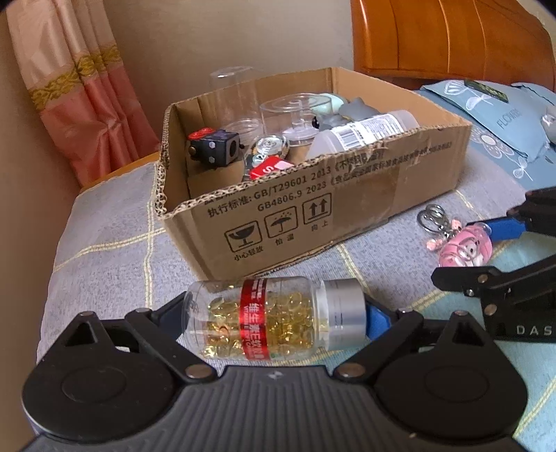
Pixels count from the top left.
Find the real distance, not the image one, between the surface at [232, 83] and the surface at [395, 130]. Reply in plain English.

Measured point to point, the surface at [232, 83] and the surface at [395, 130] are 7.0 inches apart.

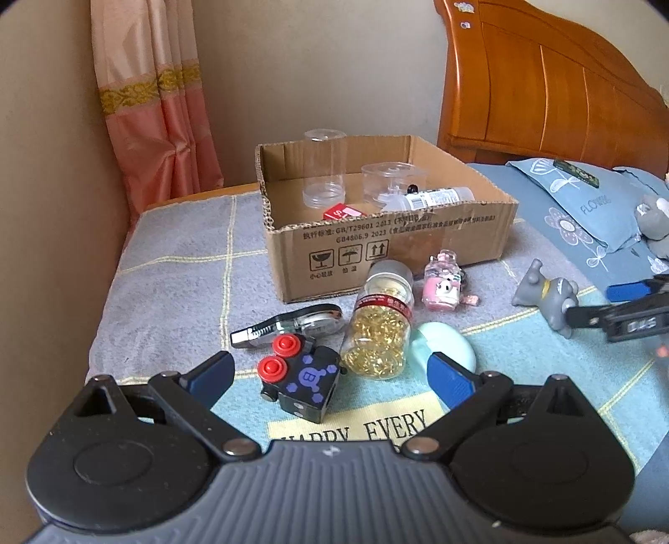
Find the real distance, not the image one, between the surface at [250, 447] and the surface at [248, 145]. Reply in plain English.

Measured point to point, the surface at [250, 447] and the surface at [248, 145] are 38.7 inches apart.

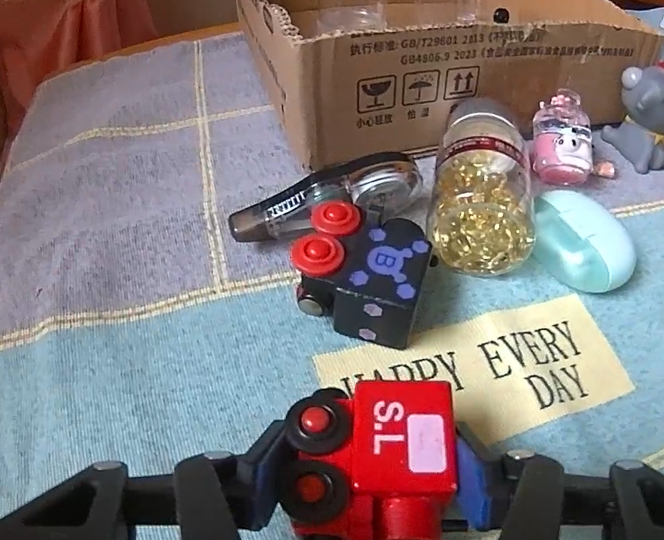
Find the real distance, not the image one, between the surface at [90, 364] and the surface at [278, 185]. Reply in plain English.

Measured point to point, the surface at [90, 364] and the surface at [278, 185] are 5.0 inches apart.

